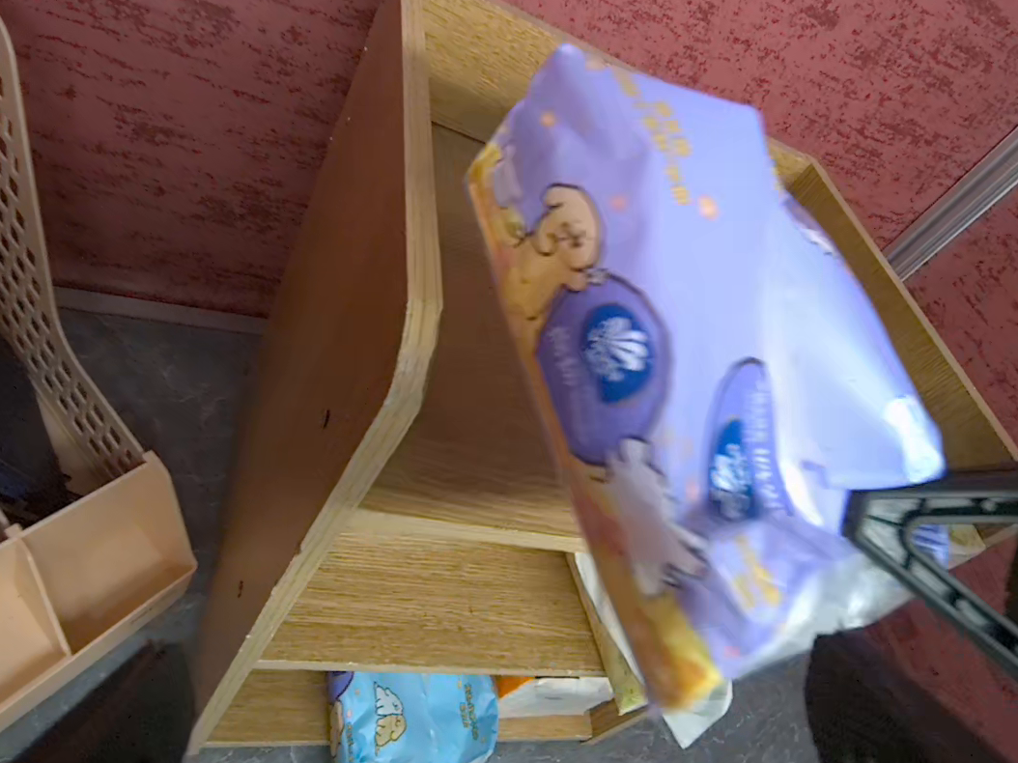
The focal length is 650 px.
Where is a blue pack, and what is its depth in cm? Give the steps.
Pixel: (408, 726)
Edge pixels: (330, 736), (496, 736)
Apparent size = 496 - 330 = 166 px
Actual size: about 11.2 cm
Depth = focal length * actual size / apparent size = 650 * 11.2 / 166 = 43.9 cm
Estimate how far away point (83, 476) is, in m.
0.485
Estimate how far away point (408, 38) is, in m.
0.286
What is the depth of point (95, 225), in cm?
56.4
